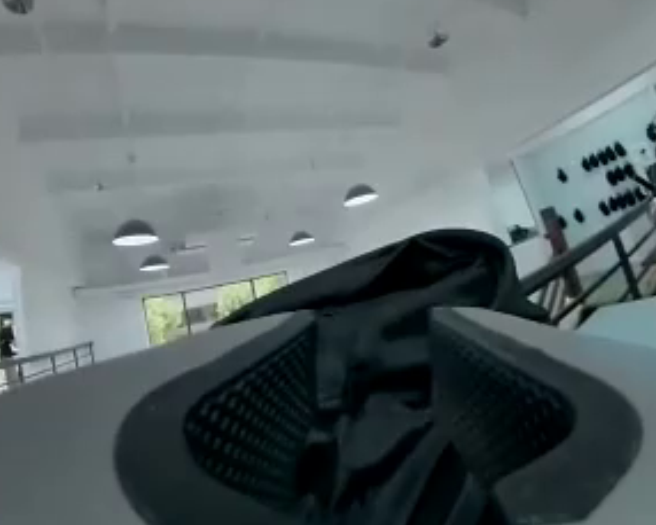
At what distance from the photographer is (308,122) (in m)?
4.744

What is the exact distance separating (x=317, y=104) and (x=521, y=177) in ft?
12.421

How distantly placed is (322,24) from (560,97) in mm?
2925

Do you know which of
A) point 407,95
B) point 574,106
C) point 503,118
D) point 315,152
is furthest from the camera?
point 315,152

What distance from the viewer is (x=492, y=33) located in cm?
351.3

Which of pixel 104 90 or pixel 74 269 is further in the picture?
pixel 74 269

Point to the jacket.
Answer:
(404, 260)

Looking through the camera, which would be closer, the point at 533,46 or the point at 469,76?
the point at 533,46

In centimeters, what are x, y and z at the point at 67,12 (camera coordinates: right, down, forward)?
(-231.0, -186.3, 207.5)

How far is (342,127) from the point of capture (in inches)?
198.62

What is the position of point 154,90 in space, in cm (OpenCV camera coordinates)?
(-203.1, -180.2, 341.9)

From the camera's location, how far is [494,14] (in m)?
3.117

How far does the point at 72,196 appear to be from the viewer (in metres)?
4.854

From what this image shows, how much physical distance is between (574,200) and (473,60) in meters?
2.881

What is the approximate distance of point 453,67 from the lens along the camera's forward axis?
14.151ft

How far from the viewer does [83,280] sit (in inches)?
243.39

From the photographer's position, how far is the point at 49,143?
3652 millimetres

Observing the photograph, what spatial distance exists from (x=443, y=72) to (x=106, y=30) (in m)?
4.329
